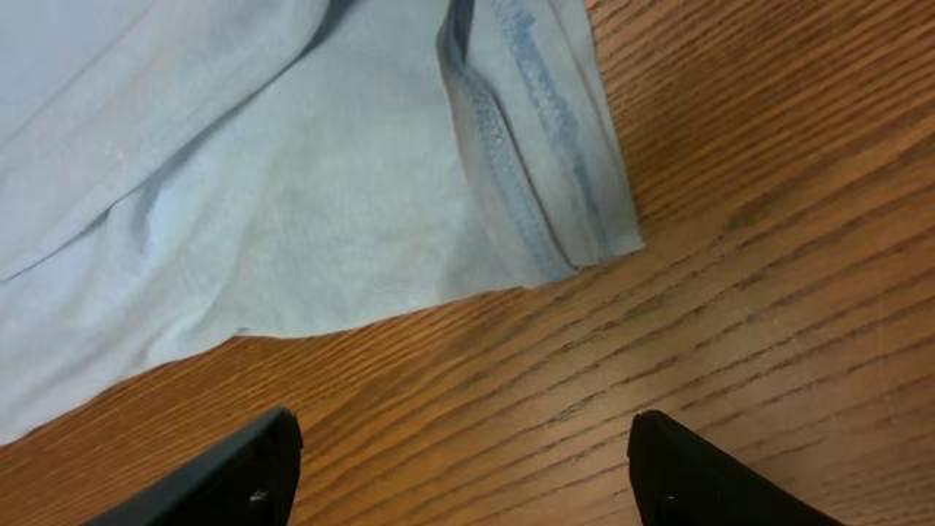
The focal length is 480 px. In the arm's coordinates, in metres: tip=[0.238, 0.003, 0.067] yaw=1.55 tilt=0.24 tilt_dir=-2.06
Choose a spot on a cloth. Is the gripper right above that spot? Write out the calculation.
Cloth: pixel (300, 167)
Where the gripper would land: (511, 291)
Gap right in the image ≈ -0.078 m
Gap up in the image ≈ 0.041 m
Image right, in the arm's axes = (cos(yaw), sin(yaw)) = (cos(1.55), sin(1.55)) = (0.021, 1.000)
Image up, in the arm's axes = (-sin(yaw), cos(yaw)) = (-1.000, 0.021)
Move = gap right × image right + gap up × image up = -0.078 × (0.021, 1.000) + 0.041 × (-1.000, 0.021) = (-0.043, -0.077) m
New position = tip + move = (0.238, 0.003) + (-0.043, -0.077) = (0.195, -0.074) m
Distance to move = √((-0.043)² + (-0.077)²) = 0.088 m
Lined up (within 0.02 m)? 0.088 ≥ 0.02, so no
